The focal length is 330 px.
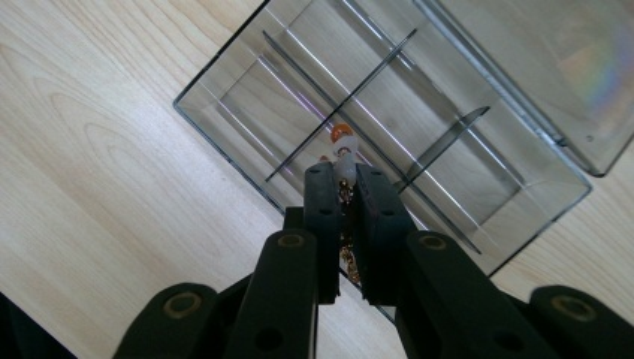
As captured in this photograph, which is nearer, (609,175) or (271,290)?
(271,290)

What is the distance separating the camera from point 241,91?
20.7 cm

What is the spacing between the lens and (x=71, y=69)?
0.211m

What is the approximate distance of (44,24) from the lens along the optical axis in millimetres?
208

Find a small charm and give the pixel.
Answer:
(344, 150)

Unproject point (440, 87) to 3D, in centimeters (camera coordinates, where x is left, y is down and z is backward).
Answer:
(-7.7, -5.7, -20.0)

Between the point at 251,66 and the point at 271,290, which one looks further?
the point at 251,66

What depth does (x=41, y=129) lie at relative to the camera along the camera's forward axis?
0.710ft

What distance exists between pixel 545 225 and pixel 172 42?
0.788 feet

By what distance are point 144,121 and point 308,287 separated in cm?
19.8

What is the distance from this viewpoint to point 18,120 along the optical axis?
0.217 m

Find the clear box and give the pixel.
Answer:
(389, 126)

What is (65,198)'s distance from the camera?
22.2 centimetres

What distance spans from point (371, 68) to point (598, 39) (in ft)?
0.446

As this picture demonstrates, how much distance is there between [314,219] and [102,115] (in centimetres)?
20.1

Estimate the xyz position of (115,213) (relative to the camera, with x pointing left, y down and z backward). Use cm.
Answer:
(13.7, 2.2, -22.1)

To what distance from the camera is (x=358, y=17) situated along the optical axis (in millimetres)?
197

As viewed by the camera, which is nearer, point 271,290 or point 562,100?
point 271,290

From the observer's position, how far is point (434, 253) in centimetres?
6.9
